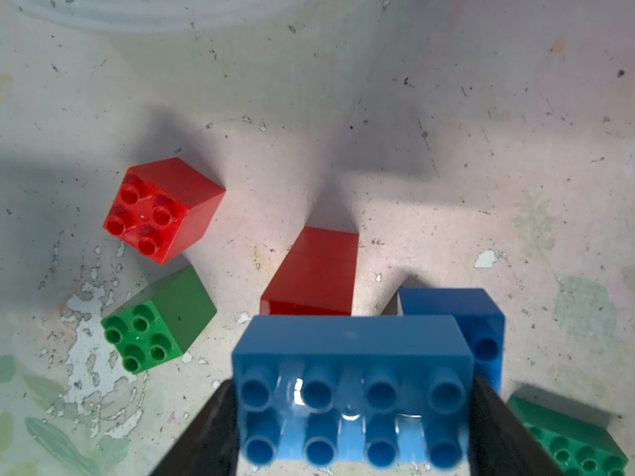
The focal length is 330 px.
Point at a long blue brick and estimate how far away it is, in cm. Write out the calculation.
Location: (352, 390)
Edge pixels: (236, 392), (469, 392)
Size in pixels = 469 - 236 = 233 px
Physical size ≈ 5.4 cm
Distance = focal length * physical size / size in pixels = 330 * 5.4 / 233 = 7.6 cm
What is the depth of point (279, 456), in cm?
8.2
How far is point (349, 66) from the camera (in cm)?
17.5
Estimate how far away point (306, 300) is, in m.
0.12
